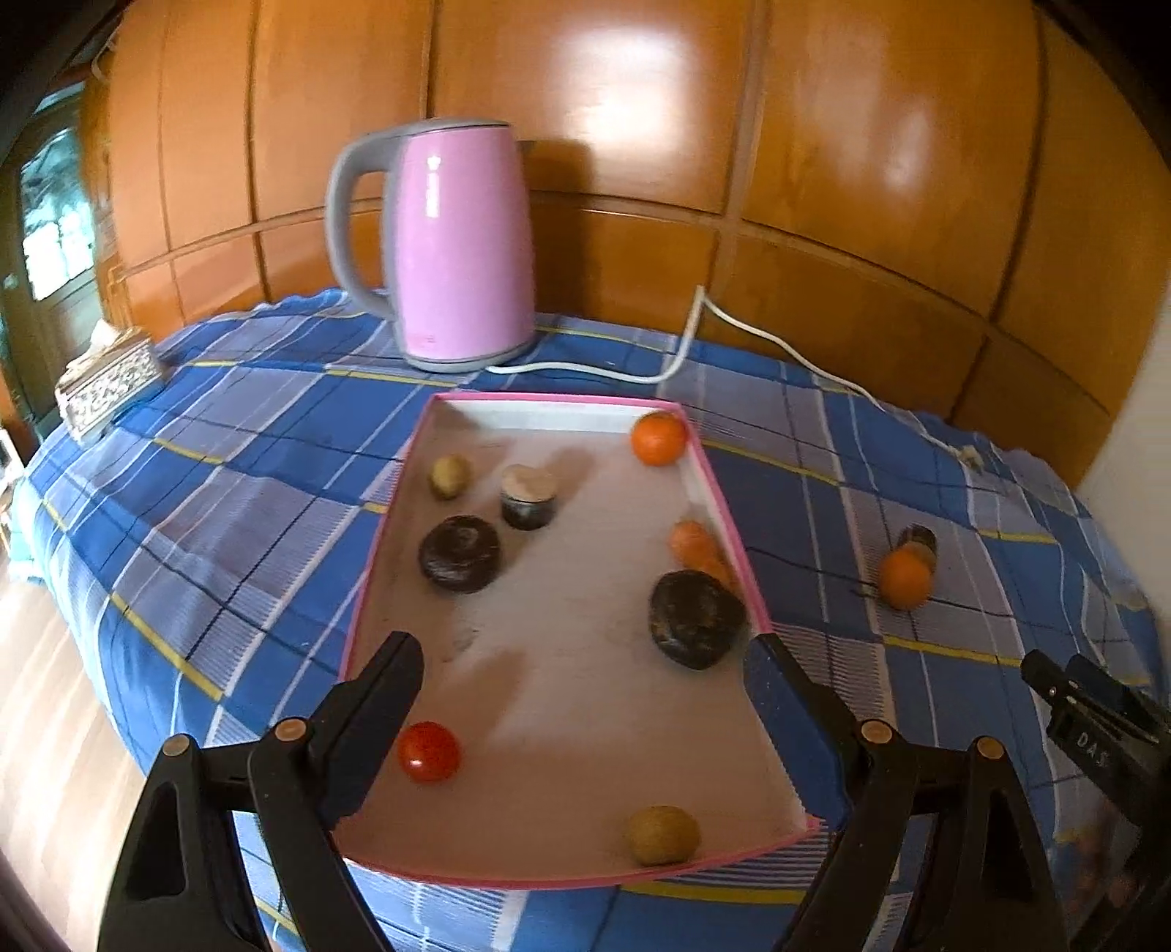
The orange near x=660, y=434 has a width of 3.8 cm.
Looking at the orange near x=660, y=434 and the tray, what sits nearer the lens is the tray.
